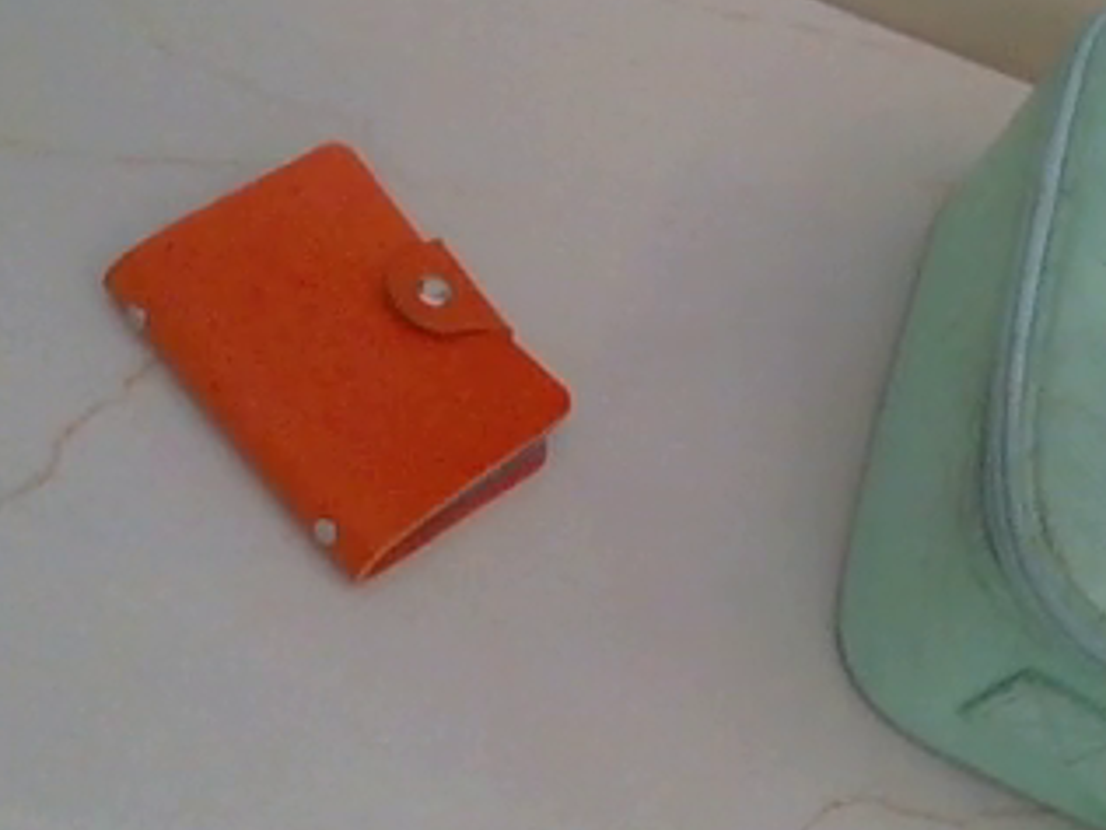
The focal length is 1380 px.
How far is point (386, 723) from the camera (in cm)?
32.9
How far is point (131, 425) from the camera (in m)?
0.339
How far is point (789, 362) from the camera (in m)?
0.418
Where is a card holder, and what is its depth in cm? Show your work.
Pixel: (334, 358)
Endpoints: (220, 201), (475, 509)
Size in the image = √((475 - 220)² + (509 - 201)²) = 400 px
Physical size ≈ 10.4 cm
Depth = focal length × physical size / size in the image = 1380 × 10.4 / 400 = 35.9 cm
